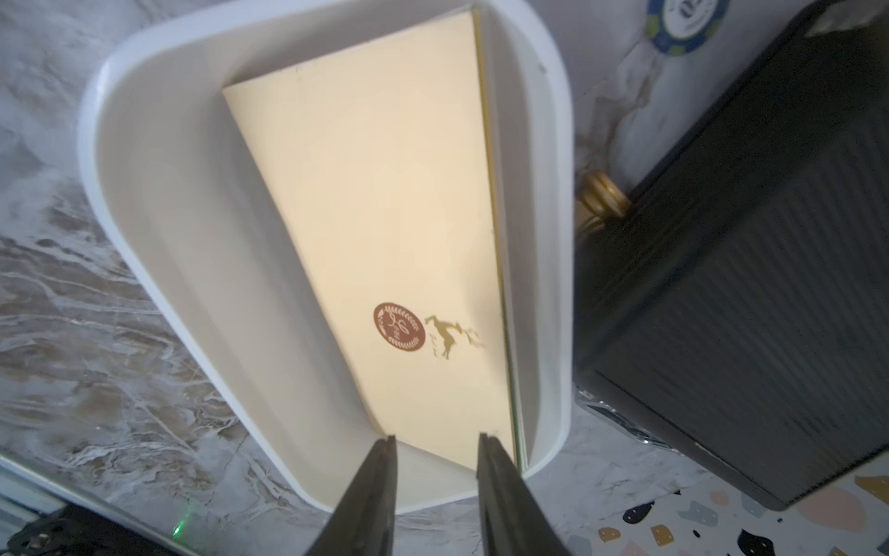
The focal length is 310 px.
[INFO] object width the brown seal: 1.2 inches
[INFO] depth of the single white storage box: 4.6 inches
